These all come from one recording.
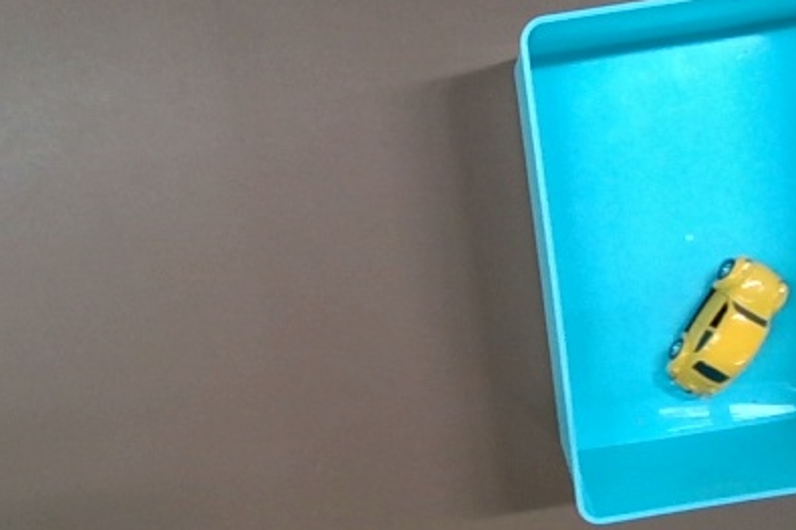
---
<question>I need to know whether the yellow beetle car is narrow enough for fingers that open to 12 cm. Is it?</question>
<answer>yes</answer>
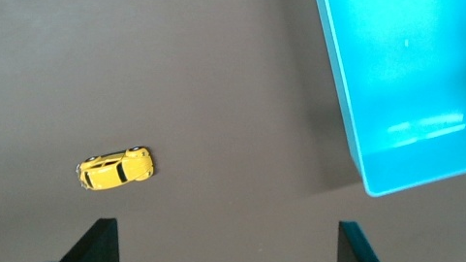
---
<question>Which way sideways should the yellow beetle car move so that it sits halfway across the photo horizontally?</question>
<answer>right</answer>
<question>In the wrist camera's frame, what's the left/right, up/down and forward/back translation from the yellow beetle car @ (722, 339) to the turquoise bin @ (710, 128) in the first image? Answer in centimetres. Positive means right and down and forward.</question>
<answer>(-0.4, -15.4, 1.1)</answer>
